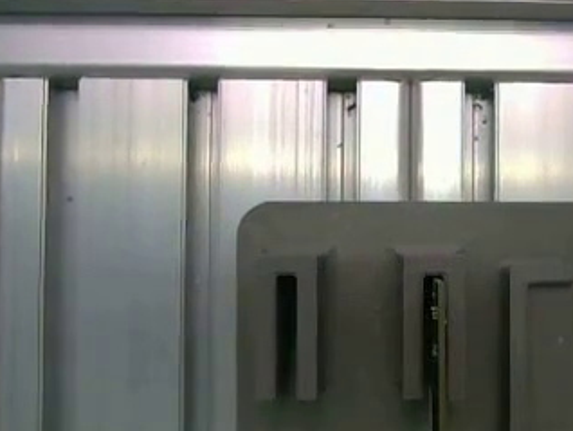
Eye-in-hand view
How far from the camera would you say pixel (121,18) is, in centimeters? 21.6
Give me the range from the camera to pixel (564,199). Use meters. 0.197
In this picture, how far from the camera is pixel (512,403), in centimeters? 18.0
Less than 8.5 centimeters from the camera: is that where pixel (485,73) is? no
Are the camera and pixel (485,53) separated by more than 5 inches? yes
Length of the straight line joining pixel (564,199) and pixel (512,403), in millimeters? 60
